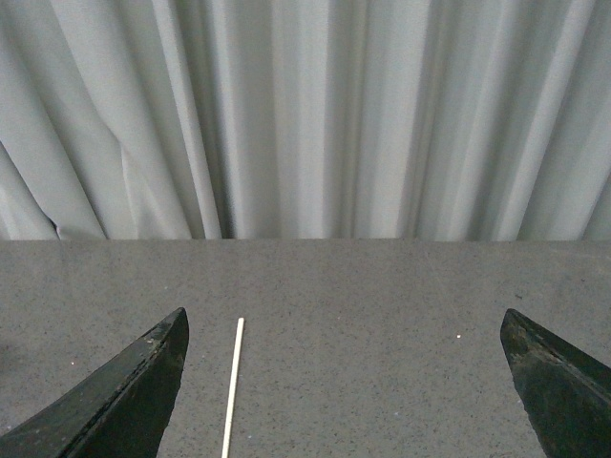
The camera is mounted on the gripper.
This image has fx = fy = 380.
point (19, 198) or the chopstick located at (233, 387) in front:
the chopstick located at (233, 387)
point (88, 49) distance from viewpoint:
19.3 inches
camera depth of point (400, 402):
15.7 inches
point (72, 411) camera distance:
2.5 inches
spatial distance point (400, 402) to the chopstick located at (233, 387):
7.1 inches
